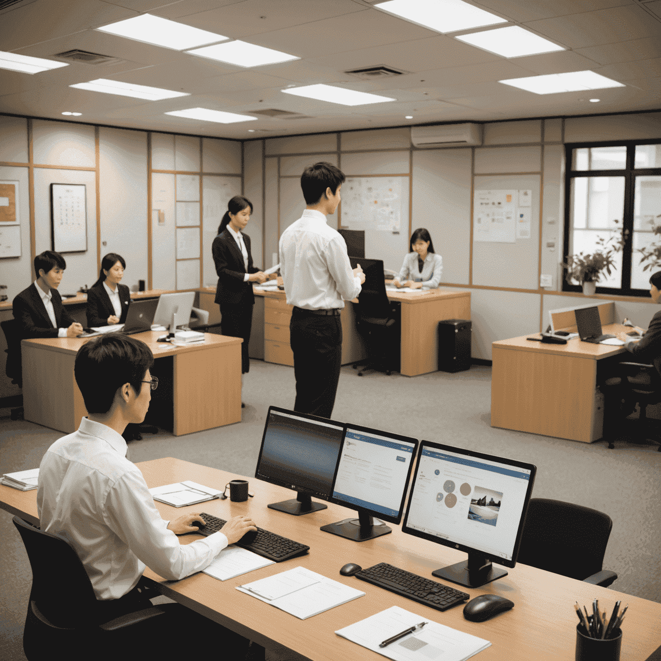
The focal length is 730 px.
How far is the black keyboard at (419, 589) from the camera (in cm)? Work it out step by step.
Edge pixels: (362, 569), (456, 604)
Real size ≈ 28.4 cm
Size in pixels = sqrt((456 - 362)^2 + (604 - 569)^2) = 100 px
Distance from the camera = focal length * real size / size in pixels = 730 * 28.4 / 100 = 207.3 cm
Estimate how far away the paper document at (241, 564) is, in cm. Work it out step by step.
Edge pixels: (202, 571), (273, 561)
Real size ≈ 21.6 cm
Size in pixels = sqrt((273 - 202)^2 + (571 - 561)^2) = 72 px
Distance from the camera = focal length * real size / size in pixels = 730 * 21.6 / 72 = 219.0 cm
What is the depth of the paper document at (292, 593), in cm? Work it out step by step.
Edge pixels: (237, 587), (363, 594)
Real size ≈ 34.8 cm
Size in pixels = sqrt((363 - 237)^2 + (594 - 587)^2) = 126 px
Distance from the camera = focal length * real size / size in pixels = 730 * 34.8 / 126 = 201.6 cm
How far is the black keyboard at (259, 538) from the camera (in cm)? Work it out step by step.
Edge pixels: (200, 514), (306, 553)
Real size ≈ 36.1 cm
Size in pixels = sqrt((306 - 200)^2 + (553 - 514)^2) = 113 px
Distance from the camera = focal length * real size / size in pixels = 730 * 36.1 / 113 = 233.2 cm
